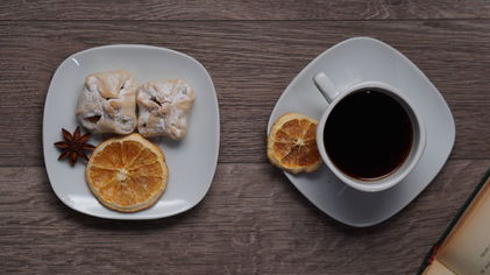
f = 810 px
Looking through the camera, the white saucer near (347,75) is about 26.2 inches away.
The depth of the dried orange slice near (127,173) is 26.1 inches.
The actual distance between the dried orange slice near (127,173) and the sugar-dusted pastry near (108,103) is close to 2.3 inches.
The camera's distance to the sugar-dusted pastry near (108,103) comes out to 25.6 inches.
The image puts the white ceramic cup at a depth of 24.6 inches.
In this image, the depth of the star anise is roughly 26.1 inches.
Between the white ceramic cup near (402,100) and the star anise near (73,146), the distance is 10.6 inches.
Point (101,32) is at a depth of 27.0 inches.
